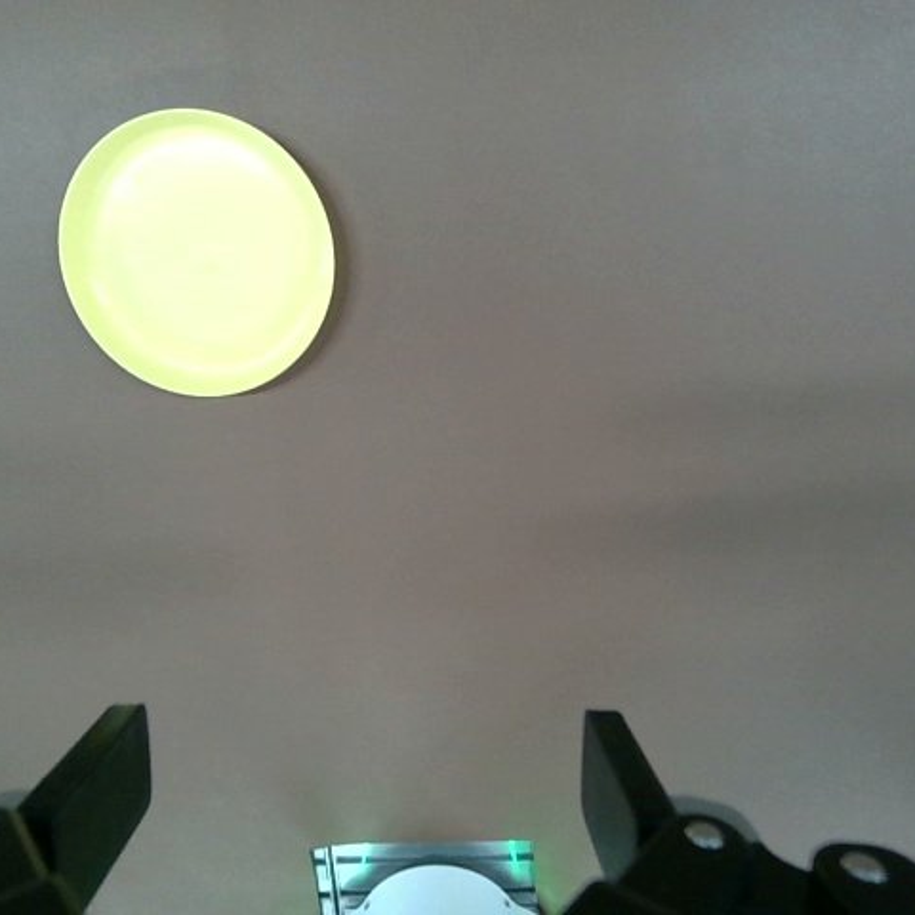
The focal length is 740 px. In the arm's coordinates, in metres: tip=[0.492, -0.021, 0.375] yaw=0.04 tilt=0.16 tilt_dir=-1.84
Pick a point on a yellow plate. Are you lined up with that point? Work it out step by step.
Yellow plate: pixel (195, 237)
Spot straight below the gripper: (427, 401)
Offset right in the image ≈ -0.155 m
Offset up in the image ≈ 0.116 m
Image right, in the arm's axes = (cos(yaw), sin(yaw)) = (cos(0.04), sin(0.04)) = (0.999, 0.040)
Image up, in the arm's axes = (-sin(yaw), cos(yaw)) = (-0.040, 0.999)
Move = offset right × image right + offset up × image up = -0.155 × (0.999, 0.040) + 0.116 × (-0.040, 0.999) = (-0.159, 0.110) m
New position = tip + move = (0.492, -0.021) + (-0.159, 0.110) = (0.333, 0.089) m
Distance to move = √((-0.159)² + 0.110²) = 0.193 m
Lined up (within 0.02 m)? 0.193 ≥ 0.02, so no
